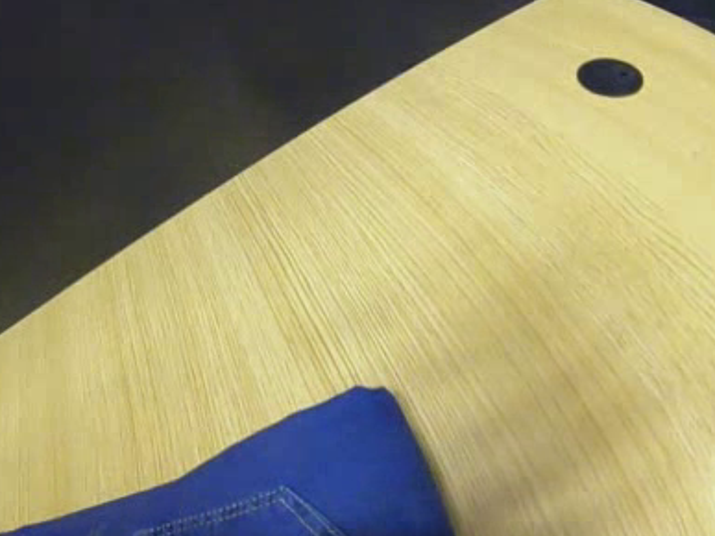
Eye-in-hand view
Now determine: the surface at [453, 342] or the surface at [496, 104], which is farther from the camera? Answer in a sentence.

Comparing how far the surface at [453, 342] and the surface at [496, 104] are from the camera, the farther is the surface at [496, 104].

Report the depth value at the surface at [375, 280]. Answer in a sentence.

From the lens, the surface at [375, 280] is about 38.1 cm away.

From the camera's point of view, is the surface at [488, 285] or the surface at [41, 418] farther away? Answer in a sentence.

Of the surface at [41, 418] and the surface at [488, 285], the one farther from the camera is the surface at [41, 418].

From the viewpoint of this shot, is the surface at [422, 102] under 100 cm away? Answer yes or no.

Yes

